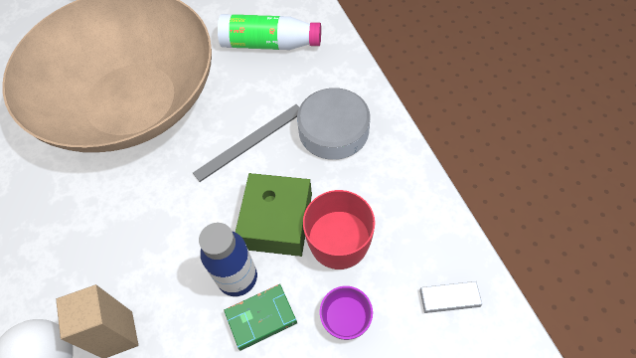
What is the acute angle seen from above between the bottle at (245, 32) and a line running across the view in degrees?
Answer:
5°
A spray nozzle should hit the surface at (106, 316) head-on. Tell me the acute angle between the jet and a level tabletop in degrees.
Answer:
0°
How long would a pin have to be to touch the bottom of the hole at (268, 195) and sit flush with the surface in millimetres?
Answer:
13mm
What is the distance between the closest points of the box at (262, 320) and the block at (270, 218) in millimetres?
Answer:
36mm
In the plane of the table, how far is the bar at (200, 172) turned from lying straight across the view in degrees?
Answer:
39°
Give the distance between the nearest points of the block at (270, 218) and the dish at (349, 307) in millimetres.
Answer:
53mm
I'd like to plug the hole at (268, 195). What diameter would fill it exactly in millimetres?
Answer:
14mm
